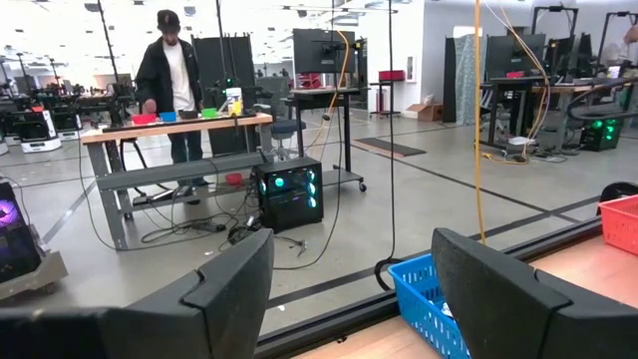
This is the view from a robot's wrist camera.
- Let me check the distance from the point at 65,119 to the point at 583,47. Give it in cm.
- About 537 cm apart.
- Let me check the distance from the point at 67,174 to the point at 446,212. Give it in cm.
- About 356 cm apart.
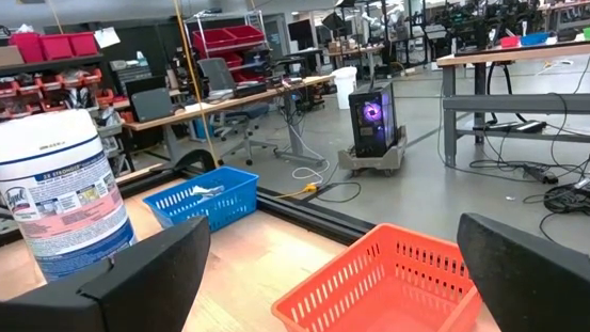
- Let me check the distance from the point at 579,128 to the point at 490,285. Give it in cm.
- About 289 cm apart.
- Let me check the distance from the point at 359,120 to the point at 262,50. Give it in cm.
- About 171 cm apart.
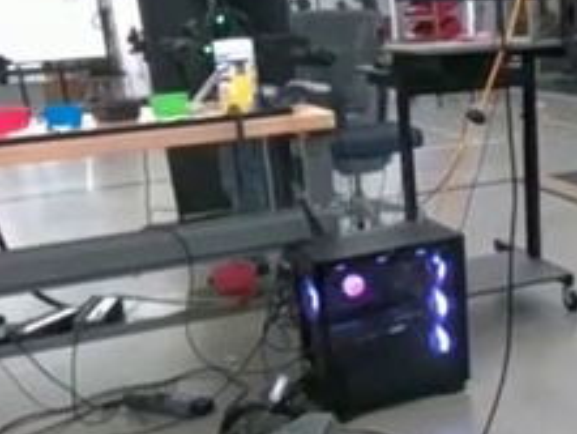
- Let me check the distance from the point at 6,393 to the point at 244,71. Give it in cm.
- About 109 cm apart.
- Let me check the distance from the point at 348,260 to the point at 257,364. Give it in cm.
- About 56 cm apart.
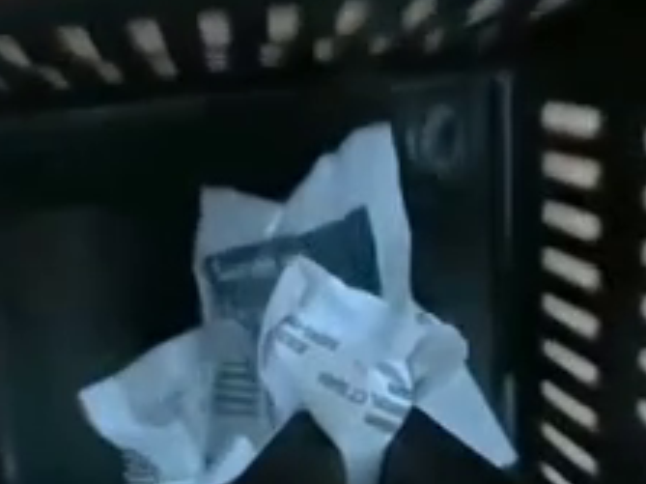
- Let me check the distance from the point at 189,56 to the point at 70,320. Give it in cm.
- About 5 cm apart.
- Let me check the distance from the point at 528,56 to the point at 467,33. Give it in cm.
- About 2 cm apart.
